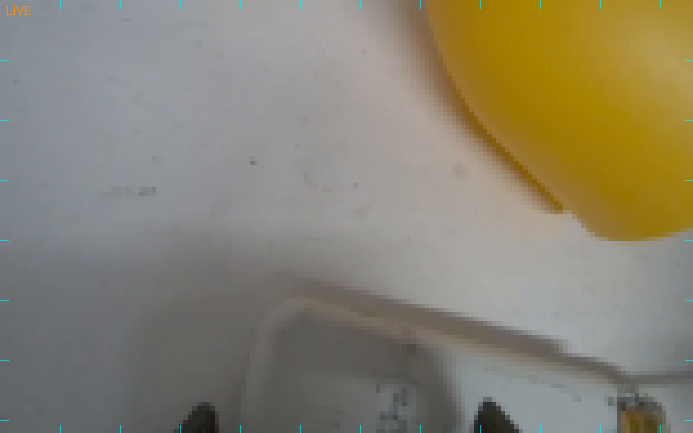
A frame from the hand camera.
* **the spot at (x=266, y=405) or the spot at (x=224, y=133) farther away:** spot at (x=224, y=133)
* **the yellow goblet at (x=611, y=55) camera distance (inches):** 3.6
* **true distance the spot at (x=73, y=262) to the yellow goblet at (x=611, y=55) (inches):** 5.4
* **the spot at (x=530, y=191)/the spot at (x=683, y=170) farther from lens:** spot at (x=530, y=191)
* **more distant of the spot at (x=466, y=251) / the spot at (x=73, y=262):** spot at (x=466, y=251)
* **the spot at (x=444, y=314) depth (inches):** 5.0
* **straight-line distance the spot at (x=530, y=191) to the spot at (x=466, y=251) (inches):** 1.5
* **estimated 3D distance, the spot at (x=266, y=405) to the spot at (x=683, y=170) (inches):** 4.4
